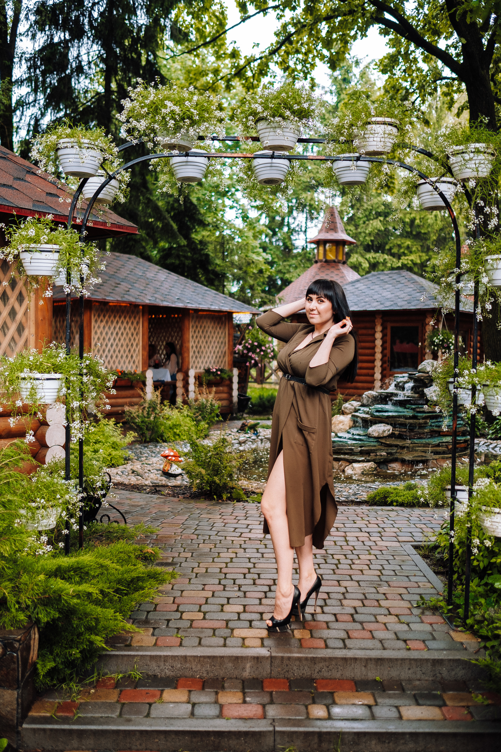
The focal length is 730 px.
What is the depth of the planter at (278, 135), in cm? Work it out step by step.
Endpoints: (257, 132), (299, 132)
True size ≈ 20.9 cm
Size in the image = 299 - 257 = 42 px
Depth = focal length * true size / size in the image = 730 * 20.9 / 42 = 363.3 cm
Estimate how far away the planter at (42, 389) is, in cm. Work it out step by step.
Endpoints: (19, 388), (60, 388)
True size ≈ 20.5 cm
Size in the image = 60 - 19 = 41 px
Depth = focal length * true size / size in the image = 730 * 20.5 / 41 = 365.0 cm
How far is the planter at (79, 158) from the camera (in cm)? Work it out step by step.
Endpoints: (57, 155), (102, 155)
True size ≈ 22.2 cm
Size in the image = 102 - 57 = 45 px
Depth = focal length * true size / size in the image = 730 * 22.2 / 45 = 360.1 cm
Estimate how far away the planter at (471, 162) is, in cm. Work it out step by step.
Endpoints: (447, 154), (495, 154)
True size ≈ 22.9 cm
Size in the image = 495 - 447 = 48 px
Depth = focal length * true size / size in the image = 730 * 22.9 / 48 = 348.3 cm
